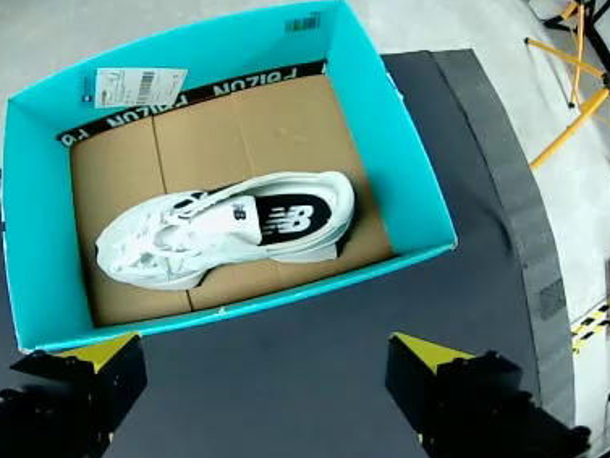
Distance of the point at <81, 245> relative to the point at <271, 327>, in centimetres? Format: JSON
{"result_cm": 27.1}
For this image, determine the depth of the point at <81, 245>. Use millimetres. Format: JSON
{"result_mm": 379}
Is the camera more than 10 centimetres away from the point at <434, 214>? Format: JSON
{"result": true}
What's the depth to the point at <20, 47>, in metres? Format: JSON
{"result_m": 1.275}
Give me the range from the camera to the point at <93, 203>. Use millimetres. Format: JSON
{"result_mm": 391}
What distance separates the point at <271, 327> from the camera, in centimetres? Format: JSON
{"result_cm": 39.1}
